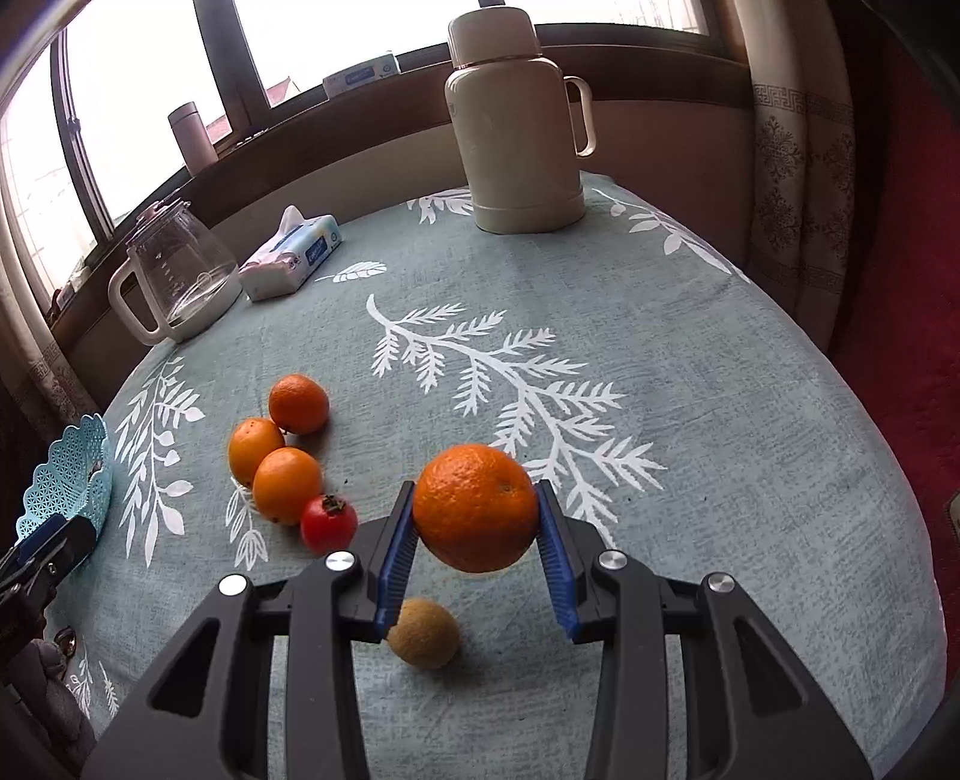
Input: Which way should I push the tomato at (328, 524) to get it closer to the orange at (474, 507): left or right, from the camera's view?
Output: right
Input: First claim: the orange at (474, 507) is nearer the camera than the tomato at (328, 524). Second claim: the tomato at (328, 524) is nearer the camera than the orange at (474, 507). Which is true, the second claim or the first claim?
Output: the first claim
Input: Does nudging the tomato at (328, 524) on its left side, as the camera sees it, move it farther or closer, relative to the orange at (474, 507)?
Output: closer
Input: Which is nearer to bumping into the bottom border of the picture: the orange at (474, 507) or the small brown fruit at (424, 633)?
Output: the small brown fruit
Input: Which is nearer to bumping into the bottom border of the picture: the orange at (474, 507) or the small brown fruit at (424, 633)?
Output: the small brown fruit
